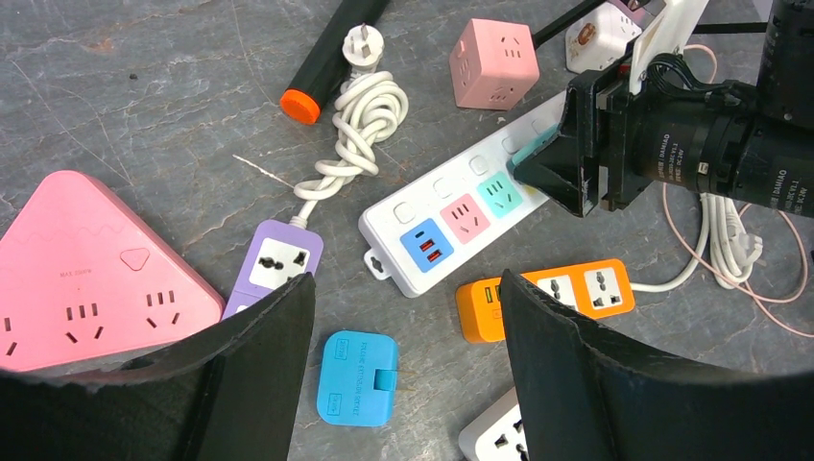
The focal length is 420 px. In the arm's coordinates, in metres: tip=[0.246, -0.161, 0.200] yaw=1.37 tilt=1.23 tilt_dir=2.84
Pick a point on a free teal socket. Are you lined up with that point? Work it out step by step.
Free teal socket: pixel (498, 192)
Going straight down, the gripper lands at: (344, 330)
Gap right in the picture ≈ 0.125 m
Gap up in the picture ≈ 0.118 m
Picture right, in the arm's axes = (cos(yaw), sin(yaw)) = (cos(1.37), sin(1.37)) = (0.199, 0.980)
Picture up, in the arm's axes = (-sin(yaw), cos(yaw)) = (-0.980, 0.199)
Move = gap right × picture right + gap up × picture up = 0.125 × (0.199, 0.980) + 0.118 × (-0.980, 0.199) = (-0.091, 0.146) m
Goal = tip + move = (0.246, -0.161) + (-0.091, 0.146) = (0.155, -0.015) m
Distance to move = √((-0.091)² + 0.146²) = 0.172 m
Lined up (within 0.02 m)? 0.172 ≥ 0.02, so no
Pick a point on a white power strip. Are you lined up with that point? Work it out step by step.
White power strip: pixel (431, 226)
Going straight down, the gripper lands at: (344, 330)
Gap right in the picture ≈ 0.063 m
Gap up in the picture ≈ 0.081 m
Picture right, in the arm's axes = (cos(yaw), sin(yaw)) = (cos(1.37), sin(1.37)) = (0.199, 0.980)
Picture up, in the arm's axes = (-sin(yaw), cos(yaw)) = (-0.980, 0.199)
Move = gap right × picture right + gap up × picture up = 0.063 × (0.199, 0.980) + 0.081 × (-0.980, 0.199) = (-0.067, 0.078) m
Goal = tip + move = (0.246, -0.161) + (-0.067, 0.078) = (0.179, -0.083) m
Distance to move = √((-0.067)² + 0.078²) = 0.103 m
Lined up (within 0.02 m)? 0.103 ≥ 0.02, so no
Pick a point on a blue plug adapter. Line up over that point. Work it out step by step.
Blue plug adapter: pixel (360, 355)
Going straight down, the gripper lands at: (344, 330)
Gap right in the picture ≈ 0.013 m
Gap up in the picture ≈ -0.018 m
Picture right, in the arm's axes = (cos(yaw), sin(yaw)) = (cos(1.37), sin(1.37)) = (0.199, 0.980)
Picture up, in the arm's axes = (-sin(yaw), cos(yaw)) = (-0.980, 0.199)
Move = gap right × picture right + gap up × picture up = 0.013 × (0.199, 0.980) + (-0.018) × (-0.980, 0.199) = (0.020, 0.009) m
Goal = tip + move = (0.246, -0.161) + (0.020, 0.009) = (0.266, -0.152) m
Distance to move = √(0.020² + 0.009²) = 0.022 m
Already lined up (within 0.02 m)? 0.022 ≥ 0.02, so no
